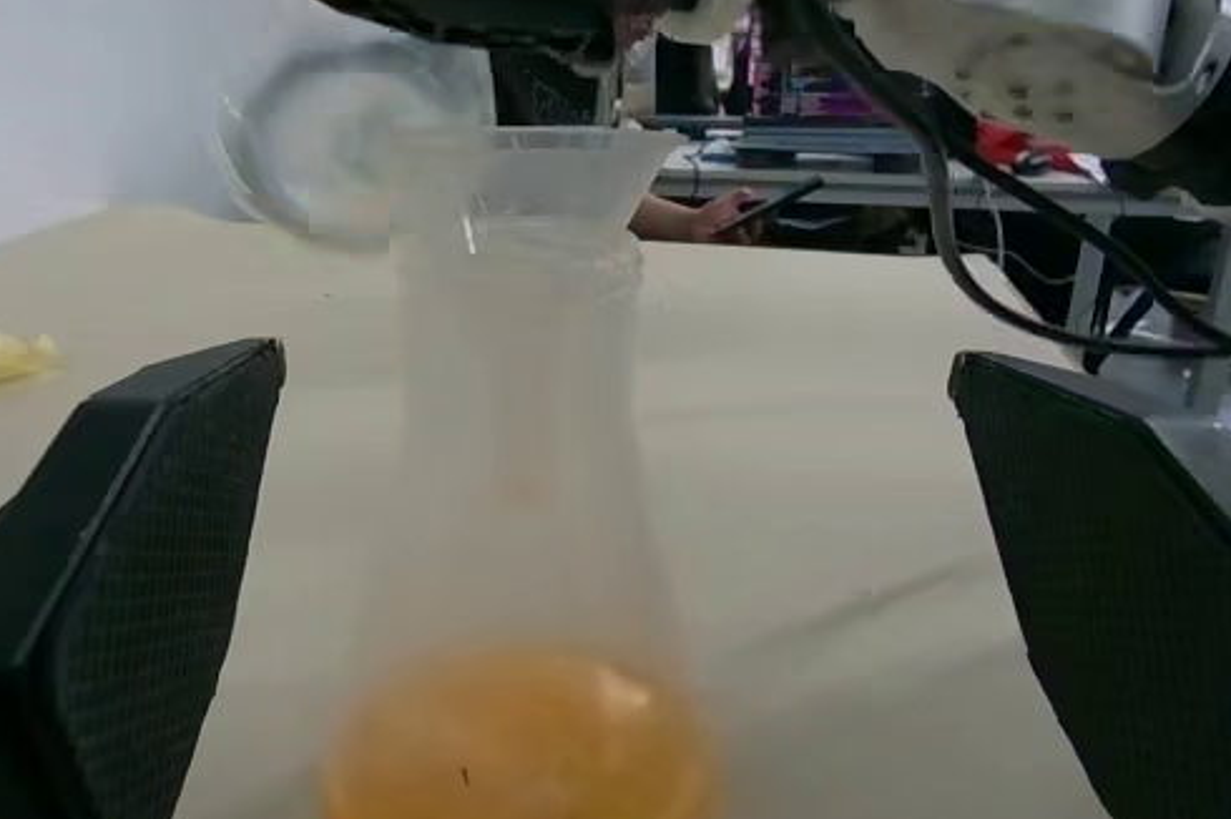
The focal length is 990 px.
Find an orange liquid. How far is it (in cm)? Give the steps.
Location: (518, 807)
Edges: (325, 782), (709, 782)
Apparent size = 709 - 325 = 384 px
True size ≈ 8.7 cm
Depth = focal length × true size / apparent size = 990 × 8.7 / 384 = 22.4 cm
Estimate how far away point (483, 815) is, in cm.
21.3
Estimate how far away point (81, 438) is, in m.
0.071
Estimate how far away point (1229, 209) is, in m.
0.306
